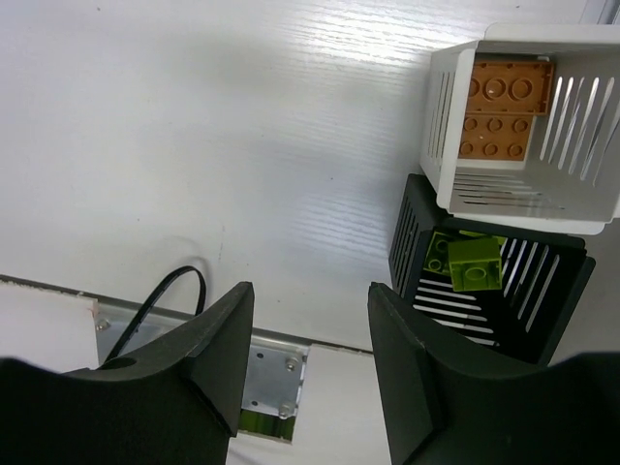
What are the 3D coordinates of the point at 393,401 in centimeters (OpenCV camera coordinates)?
(2.1, 4.5, 10.4)

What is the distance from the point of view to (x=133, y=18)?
0.259 m

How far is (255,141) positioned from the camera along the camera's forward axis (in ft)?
0.930

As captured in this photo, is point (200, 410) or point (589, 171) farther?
point (589, 171)

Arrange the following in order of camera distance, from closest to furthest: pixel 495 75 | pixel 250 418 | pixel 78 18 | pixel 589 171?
1. pixel 589 171
2. pixel 495 75
3. pixel 78 18
4. pixel 250 418

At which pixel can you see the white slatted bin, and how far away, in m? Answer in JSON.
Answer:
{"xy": [528, 199], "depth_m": 0.206}

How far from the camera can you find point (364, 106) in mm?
265

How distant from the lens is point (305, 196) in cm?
29.5

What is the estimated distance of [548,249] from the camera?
0.696ft

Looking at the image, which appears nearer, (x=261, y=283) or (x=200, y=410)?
(x=200, y=410)

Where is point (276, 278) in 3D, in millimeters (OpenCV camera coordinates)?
(-35, 35, 327)

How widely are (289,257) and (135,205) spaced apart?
5.31 inches

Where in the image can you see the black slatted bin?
(405, 237)

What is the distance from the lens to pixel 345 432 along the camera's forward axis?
1.256 ft

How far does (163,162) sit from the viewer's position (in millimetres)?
298

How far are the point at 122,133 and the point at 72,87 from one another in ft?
0.154

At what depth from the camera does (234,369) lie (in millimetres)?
112

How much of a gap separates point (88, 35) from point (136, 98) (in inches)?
1.98

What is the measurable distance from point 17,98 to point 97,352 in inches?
8.93
